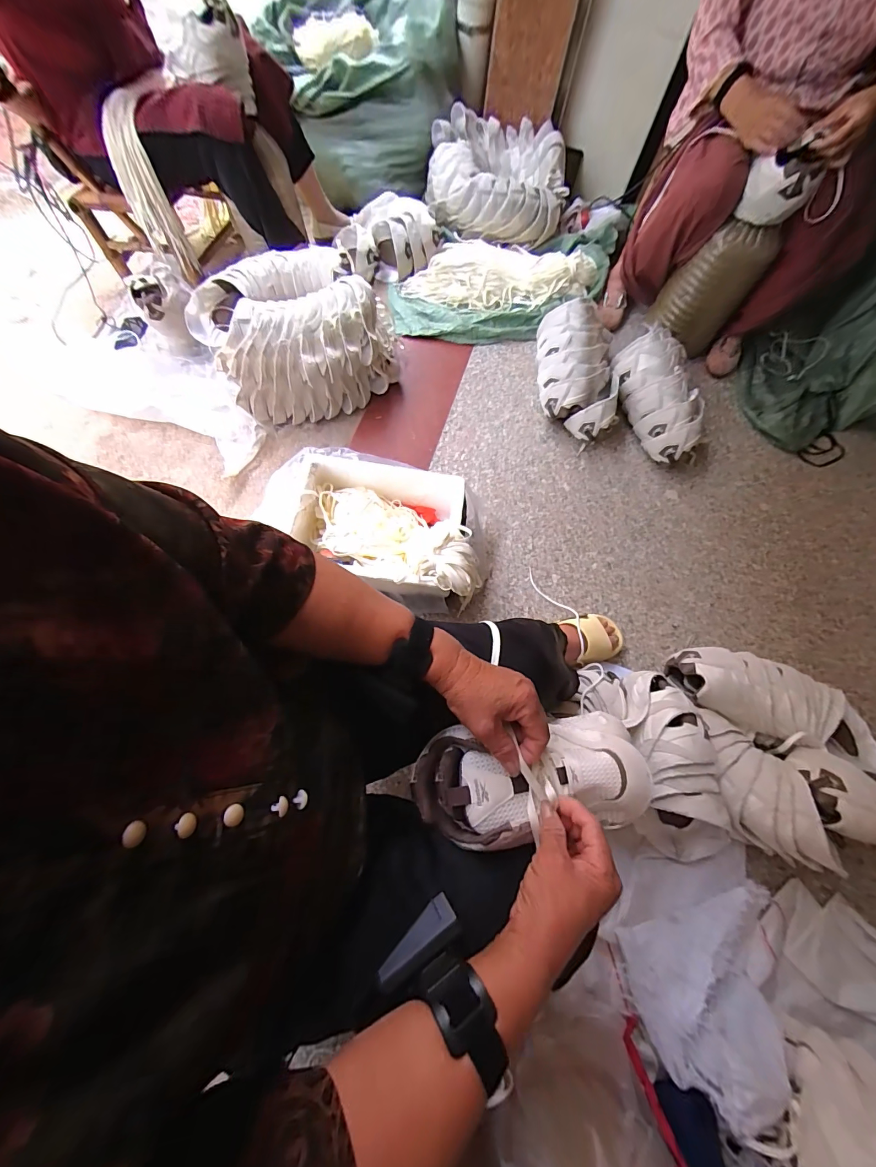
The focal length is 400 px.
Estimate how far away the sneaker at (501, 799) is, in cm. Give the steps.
Edge pixels: (412, 795), (649, 771)
Physical size across the view ≈ 24.3 cm
Size in the image = √((649 - 412)² + (795 - 771)²) = 238 px
Distance = focal length · physical size / size in the image = 400 · 24.3 / 238 = 40.8 cm
